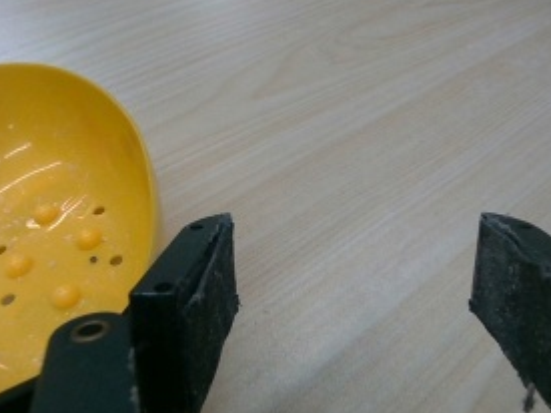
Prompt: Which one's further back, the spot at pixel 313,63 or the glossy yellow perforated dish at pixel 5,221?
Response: The spot at pixel 313,63.

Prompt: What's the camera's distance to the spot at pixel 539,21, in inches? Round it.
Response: About 11 in from the camera.

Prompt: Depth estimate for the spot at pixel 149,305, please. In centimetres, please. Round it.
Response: I'd estimate 7 cm.

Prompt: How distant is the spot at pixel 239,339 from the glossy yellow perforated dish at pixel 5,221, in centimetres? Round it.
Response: 9 cm

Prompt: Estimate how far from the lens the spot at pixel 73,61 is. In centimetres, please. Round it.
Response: Depth: 27 cm.

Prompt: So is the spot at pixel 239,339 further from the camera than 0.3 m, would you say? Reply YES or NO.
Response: NO

